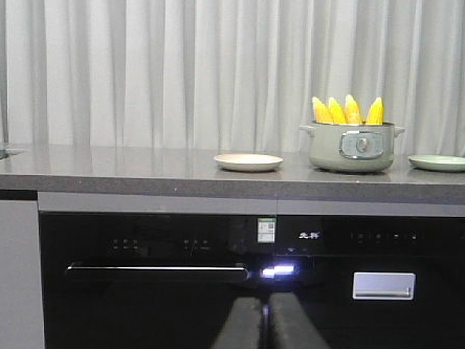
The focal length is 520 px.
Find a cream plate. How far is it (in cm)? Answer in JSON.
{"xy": [247, 162], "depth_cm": 139.1}
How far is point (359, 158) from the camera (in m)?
1.382
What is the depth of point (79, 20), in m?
1.780
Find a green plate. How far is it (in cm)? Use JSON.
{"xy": [441, 162], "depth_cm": 149.7}
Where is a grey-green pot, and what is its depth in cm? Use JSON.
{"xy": [352, 147], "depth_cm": 137.7}
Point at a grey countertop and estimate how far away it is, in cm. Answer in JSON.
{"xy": [274, 176], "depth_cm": 129.5}
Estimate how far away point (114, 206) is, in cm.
122.5
